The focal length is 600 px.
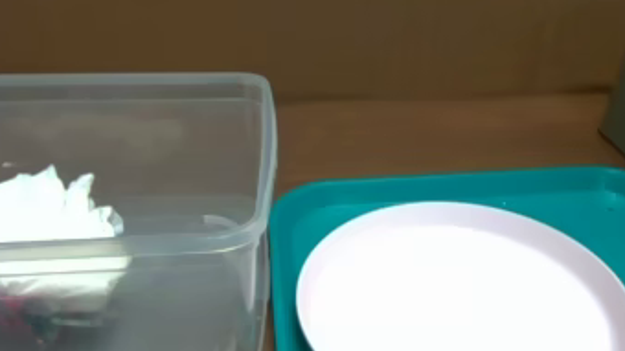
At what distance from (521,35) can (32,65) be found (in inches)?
18.96

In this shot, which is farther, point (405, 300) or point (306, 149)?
point (306, 149)

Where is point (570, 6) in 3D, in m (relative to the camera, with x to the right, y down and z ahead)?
(0.265, -0.173, 0.594)

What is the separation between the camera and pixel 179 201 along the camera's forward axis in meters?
0.423

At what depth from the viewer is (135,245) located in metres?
0.233

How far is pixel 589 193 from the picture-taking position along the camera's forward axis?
0.452 metres

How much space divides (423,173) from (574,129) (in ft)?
0.605

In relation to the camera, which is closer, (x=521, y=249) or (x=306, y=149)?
(x=521, y=249)

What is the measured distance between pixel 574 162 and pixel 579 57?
0.573 ft

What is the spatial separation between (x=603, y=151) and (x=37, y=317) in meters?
0.472

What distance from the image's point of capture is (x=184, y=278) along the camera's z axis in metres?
0.240

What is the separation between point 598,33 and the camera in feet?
2.005

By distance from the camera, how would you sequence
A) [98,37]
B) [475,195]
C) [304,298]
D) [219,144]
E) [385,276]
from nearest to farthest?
1. [304,298]
2. [385,276]
3. [219,144]
4. [475,195]
5. [98,37]

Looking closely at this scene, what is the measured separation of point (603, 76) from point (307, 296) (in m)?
0.478

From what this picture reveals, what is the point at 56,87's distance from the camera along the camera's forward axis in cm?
38.1

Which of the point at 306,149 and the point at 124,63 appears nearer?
the point at 306,149

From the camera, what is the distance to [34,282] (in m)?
0.237

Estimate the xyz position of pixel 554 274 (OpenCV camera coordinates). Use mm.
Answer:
(149, 61, 356)

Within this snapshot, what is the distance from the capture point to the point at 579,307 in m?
0.331

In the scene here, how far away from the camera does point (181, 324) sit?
256mm

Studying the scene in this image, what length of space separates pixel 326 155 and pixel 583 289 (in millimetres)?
245

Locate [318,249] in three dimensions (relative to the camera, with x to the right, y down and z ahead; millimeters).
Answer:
(5, 44, 360)

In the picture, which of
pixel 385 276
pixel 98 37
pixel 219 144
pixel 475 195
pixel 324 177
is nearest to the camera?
pixel 385 276
